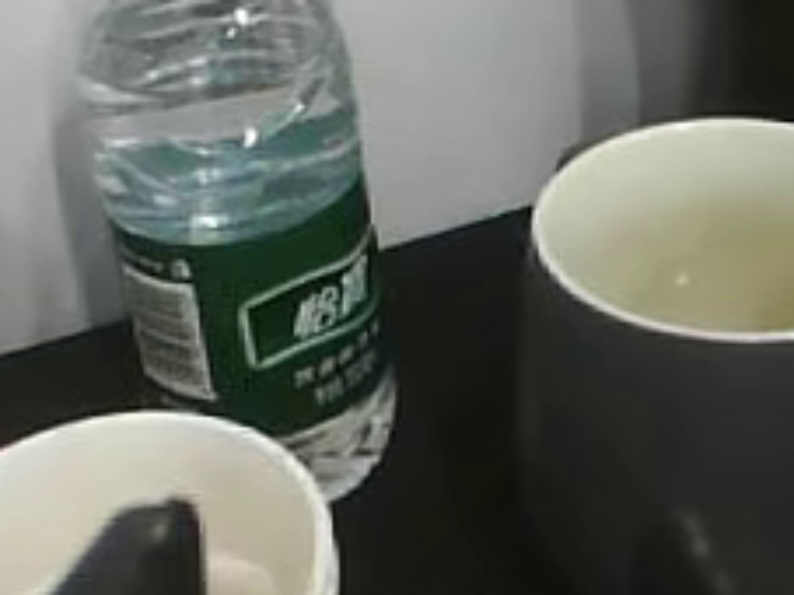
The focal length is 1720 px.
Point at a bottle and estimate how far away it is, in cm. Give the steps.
Pixel: (218, 85)
Endpoints: (92, 142), (354, 98)
Apparent span = sqrt((354 - 92)^2 + (142 - 98)^2) = 266 px
Physical span: about 5.4 cm
Distance = focal length * physical span / apparent span = 1720 * 5.4 / 266 = 34.9 cm
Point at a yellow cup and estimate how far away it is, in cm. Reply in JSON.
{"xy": [1, 537], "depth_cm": 27.5}
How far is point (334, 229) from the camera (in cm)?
35.6
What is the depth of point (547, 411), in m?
0.33
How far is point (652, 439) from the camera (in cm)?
30.7
